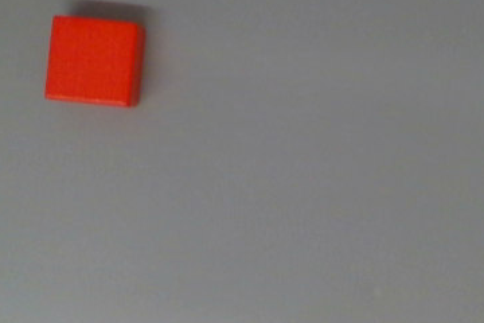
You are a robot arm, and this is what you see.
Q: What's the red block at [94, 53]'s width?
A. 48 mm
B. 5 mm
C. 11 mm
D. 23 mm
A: A
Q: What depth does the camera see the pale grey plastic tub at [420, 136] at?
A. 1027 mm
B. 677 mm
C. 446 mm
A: C
